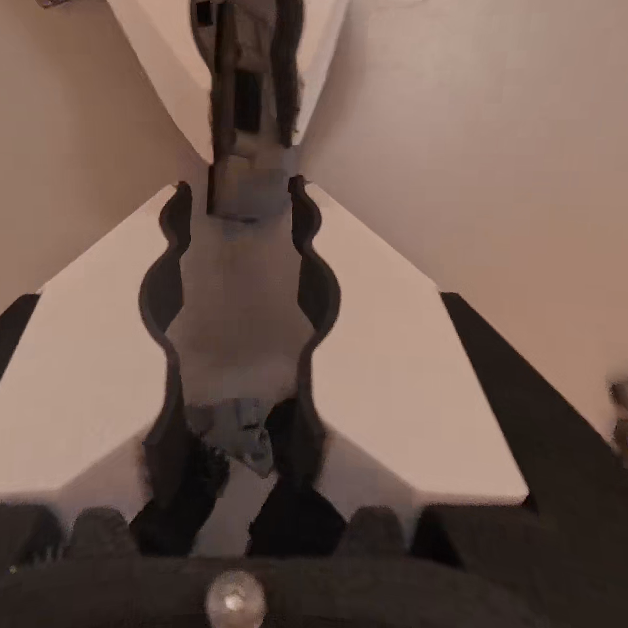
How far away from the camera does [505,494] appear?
0.071 meters

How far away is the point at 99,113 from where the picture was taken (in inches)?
6.69

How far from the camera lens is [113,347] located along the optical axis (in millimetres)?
80

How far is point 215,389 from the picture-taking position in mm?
169

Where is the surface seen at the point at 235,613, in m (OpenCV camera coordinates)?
(-0.009, 0.029, 0.058)

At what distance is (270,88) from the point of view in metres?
0.143

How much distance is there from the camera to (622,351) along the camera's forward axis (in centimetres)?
16.7

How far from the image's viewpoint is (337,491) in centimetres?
7.9

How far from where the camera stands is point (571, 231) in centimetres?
16.7

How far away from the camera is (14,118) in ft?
0.559

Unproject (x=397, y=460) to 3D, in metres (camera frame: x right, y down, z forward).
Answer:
(0.009, 0.017, 0.072)
